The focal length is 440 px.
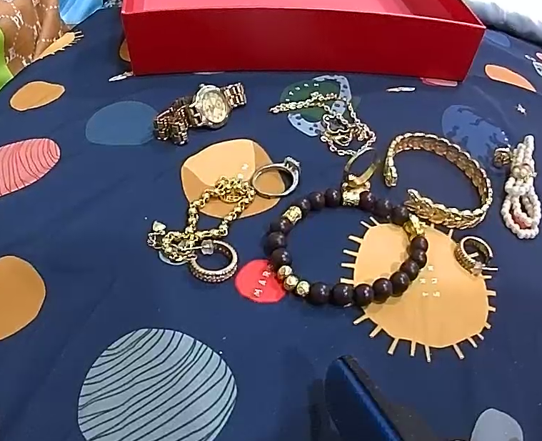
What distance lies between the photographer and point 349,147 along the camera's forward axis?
0.719 feet

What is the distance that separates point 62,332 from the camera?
0.130 metres

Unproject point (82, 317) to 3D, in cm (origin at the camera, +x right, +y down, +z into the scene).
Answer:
(-6.2, 3.3, 13.5)

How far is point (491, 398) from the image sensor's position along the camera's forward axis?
0.134 metres

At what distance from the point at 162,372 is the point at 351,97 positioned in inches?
7.58

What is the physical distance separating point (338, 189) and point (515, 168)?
107 mm

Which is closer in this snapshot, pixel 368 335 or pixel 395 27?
pixel 368 335

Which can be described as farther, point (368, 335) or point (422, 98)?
point (422, 98)

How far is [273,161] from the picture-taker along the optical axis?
0.206 m

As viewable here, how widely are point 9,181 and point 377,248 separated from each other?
0.551ft

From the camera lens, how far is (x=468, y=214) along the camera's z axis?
191mm

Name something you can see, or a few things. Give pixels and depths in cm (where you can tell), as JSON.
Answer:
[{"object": "gold chain", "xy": [211, 214]}, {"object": "gold bangle", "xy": [443, 188]}, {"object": "white pearl bracelet", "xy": [520, 188]}, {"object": "dark blue planet sheet", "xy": [81, 173], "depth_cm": 18.6}, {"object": "dark bead bracelet", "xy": [345, 246]}, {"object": "gold watch", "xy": [201, 111], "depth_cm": 21.5}]

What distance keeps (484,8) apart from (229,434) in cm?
48.1

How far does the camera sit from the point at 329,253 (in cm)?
17.0

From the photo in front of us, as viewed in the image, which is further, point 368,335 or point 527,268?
point 527,268

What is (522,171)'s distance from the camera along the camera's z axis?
208mm

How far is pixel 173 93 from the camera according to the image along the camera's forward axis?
0.242 meters

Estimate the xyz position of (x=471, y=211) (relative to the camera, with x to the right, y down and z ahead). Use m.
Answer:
(0.096, -0.005, 0.194)
